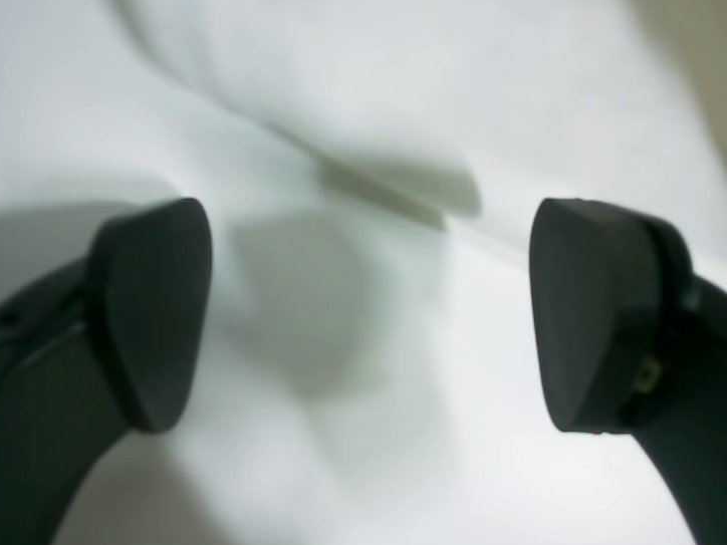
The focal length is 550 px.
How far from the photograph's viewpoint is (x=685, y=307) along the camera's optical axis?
0.230 ft

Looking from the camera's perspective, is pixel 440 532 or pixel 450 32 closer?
pixel 440 532

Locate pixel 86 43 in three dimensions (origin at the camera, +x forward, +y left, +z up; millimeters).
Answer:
(120, 60, 50)

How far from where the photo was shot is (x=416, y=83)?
0.152 meters

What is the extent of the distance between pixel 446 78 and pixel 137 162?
8.7cm

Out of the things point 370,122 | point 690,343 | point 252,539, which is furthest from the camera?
point 370,122

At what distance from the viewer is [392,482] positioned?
118mm

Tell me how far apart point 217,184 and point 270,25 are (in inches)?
1.82

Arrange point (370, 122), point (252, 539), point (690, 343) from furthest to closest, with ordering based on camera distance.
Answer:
point (370, 122)
point (252, 539)
point (690, 343)

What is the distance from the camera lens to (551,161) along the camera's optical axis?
163mm

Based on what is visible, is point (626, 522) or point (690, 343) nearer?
point (690, 343)

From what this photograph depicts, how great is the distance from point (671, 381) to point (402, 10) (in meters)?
0.124

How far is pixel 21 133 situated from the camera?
11.0 centimetres

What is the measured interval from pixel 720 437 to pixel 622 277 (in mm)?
23

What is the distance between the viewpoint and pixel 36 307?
2.89 inches

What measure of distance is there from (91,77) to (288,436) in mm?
87

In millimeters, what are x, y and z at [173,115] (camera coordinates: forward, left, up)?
(125, 43, 35)

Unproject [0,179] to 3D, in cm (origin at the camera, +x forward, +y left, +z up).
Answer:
(10.7, 6.9, 1.8)

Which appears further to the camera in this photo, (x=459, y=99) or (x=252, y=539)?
(x=459, y=99)

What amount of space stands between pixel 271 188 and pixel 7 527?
0.273 feet

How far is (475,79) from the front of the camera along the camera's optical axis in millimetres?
159

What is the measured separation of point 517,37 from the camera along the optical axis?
165 millimetres

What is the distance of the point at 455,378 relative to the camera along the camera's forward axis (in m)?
0.131
